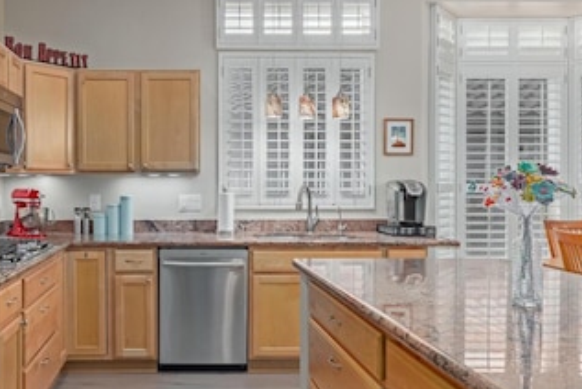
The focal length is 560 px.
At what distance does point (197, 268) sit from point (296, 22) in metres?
2.12

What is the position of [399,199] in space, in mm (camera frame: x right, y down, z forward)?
(772, 31, 4464)

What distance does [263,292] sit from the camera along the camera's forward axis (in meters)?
3.89

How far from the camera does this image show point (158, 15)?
171 inches

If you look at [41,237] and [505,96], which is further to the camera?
[505,96]

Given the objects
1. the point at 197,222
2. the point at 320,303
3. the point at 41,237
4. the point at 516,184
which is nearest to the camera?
the point at 516,184

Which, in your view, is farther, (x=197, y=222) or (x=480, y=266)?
(x=197, y=222)

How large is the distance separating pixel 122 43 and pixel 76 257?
1.78 metres

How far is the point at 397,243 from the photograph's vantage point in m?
4.11

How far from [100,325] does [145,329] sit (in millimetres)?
313

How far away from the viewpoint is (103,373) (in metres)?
3.71

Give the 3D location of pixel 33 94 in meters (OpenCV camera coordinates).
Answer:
(-1.74, -0.68, 3.57)

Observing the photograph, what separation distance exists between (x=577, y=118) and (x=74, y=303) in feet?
14.1

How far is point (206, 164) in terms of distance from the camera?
4.46m

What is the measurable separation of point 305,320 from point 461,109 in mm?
2998

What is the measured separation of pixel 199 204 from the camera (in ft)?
14.6

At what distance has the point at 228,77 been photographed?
4.48 metres

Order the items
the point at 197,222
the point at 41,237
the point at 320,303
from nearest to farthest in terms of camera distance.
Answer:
the point at 320,303
the point at 41,237
the point at 197,222

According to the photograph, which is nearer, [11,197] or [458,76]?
[11,197]

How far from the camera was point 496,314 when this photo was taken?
5.53ft

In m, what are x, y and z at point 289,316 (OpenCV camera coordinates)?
(-0.04, 0.83, 3.93)

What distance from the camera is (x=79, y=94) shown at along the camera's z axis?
3.94 meters

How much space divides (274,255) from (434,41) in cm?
226
